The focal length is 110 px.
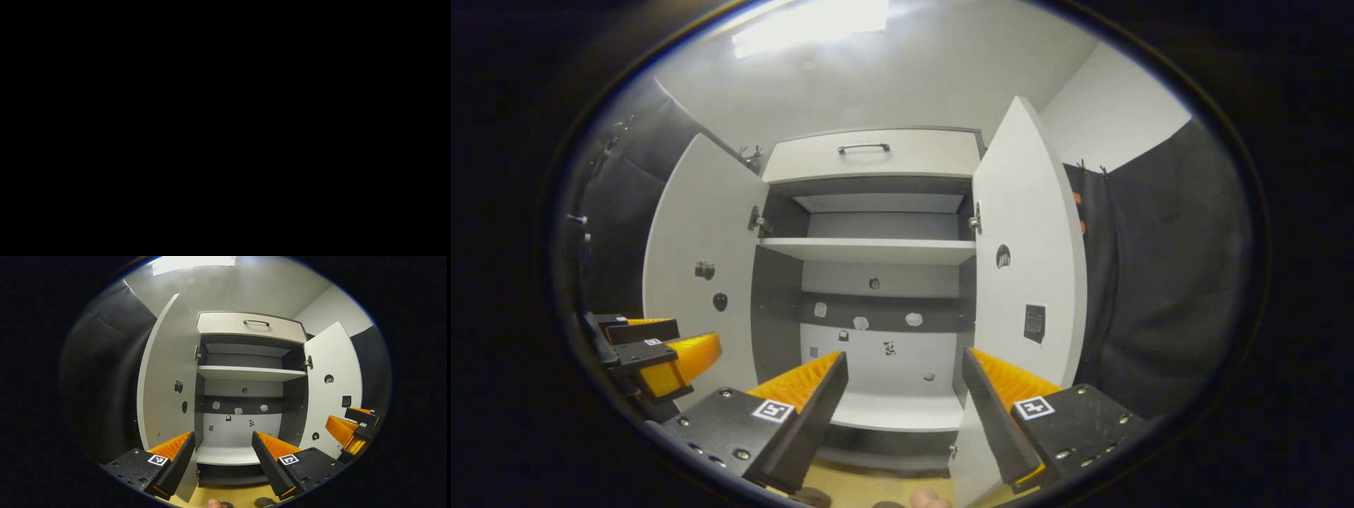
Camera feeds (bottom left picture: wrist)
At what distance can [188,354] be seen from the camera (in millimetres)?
305

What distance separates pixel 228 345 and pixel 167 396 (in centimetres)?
42.6

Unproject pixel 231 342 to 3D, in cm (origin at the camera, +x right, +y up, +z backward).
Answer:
(3.7, 21.1, -46.4)

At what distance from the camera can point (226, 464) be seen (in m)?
0.355

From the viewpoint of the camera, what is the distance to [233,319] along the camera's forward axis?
0.394 m

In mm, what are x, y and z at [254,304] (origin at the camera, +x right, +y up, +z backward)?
(487, 1431, -1295)

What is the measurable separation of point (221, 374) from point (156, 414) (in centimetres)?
37.2

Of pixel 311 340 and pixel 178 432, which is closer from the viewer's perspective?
pixel 178 432

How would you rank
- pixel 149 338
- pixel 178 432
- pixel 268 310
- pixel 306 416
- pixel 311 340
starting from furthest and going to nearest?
pixel 268 310
pixel 306 416
pixel 311 340
pixel 178 432
pixel 149 338

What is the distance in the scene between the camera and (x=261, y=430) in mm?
609

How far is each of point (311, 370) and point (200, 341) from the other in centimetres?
49.0

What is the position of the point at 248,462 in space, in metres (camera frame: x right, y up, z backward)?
(0.104, -0.375, -0.353)

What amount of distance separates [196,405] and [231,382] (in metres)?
0.256

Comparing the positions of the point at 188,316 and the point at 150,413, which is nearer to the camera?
the point at 150,413

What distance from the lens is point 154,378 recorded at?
160 millimetres

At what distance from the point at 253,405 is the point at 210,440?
14.08 inches

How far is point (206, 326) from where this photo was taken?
0.395 meters

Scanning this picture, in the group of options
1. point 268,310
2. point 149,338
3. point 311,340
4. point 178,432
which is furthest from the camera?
point 268,310

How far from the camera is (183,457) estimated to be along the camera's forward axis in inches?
3.46

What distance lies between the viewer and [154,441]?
0.143 metres

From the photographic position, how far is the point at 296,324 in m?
0.377

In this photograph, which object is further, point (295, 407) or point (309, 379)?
point (295, 407)

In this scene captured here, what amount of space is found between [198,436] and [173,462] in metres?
0.514
